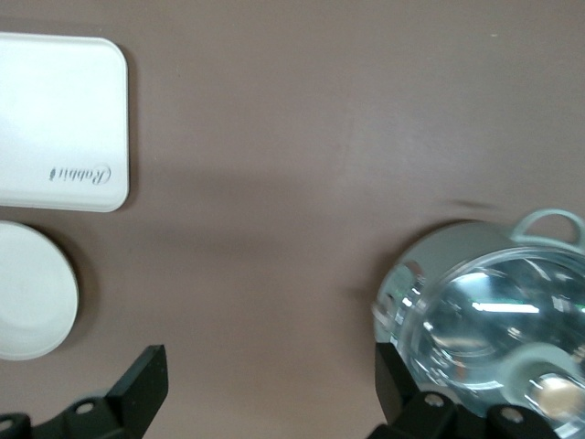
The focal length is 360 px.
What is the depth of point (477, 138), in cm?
44.4
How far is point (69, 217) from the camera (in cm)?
49.0
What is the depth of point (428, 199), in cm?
46.0
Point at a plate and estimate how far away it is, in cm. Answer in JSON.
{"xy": [39, 296], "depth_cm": 50.7}
